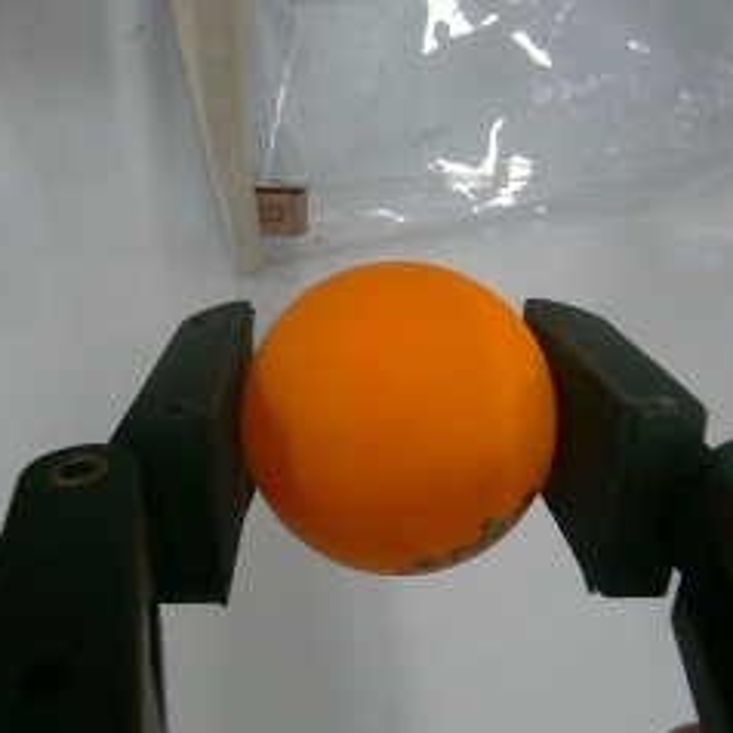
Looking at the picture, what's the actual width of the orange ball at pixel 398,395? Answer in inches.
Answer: 1.7 in
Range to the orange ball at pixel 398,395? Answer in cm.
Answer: 8.4 cm
